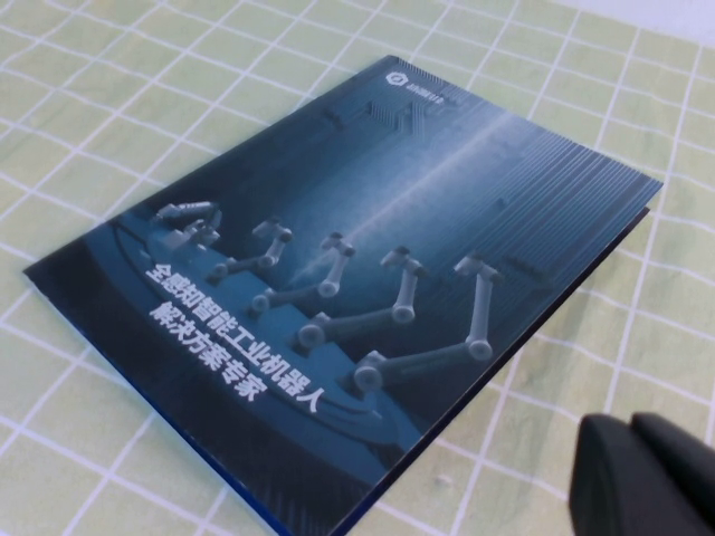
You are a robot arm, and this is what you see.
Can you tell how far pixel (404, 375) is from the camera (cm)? 33.3
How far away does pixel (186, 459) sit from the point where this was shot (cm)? 30.6
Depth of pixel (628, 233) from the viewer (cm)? 41.5
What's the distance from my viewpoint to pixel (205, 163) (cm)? 42.3
